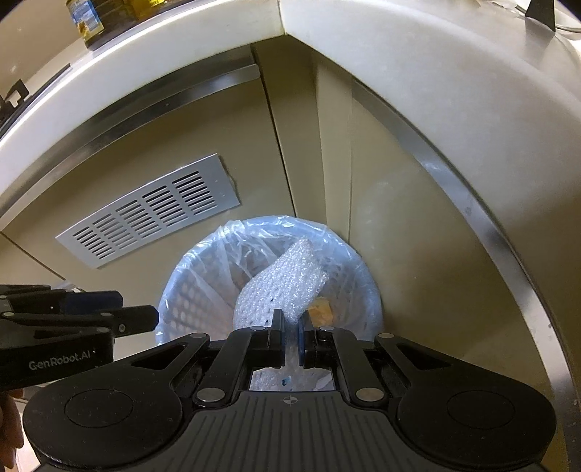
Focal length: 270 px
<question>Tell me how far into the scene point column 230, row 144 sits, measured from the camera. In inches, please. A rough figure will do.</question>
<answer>around 9 in</answer>
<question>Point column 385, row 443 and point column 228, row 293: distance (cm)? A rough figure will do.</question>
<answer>around 34 cm</answer>
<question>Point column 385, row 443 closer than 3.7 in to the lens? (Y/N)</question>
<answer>Y</answer>
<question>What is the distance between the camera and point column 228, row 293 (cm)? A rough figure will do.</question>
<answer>around 36 cm</answer>
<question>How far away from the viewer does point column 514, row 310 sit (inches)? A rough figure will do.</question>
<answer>around 3 in</answer>
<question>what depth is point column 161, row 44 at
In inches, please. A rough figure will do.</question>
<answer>around 5 in</answer>
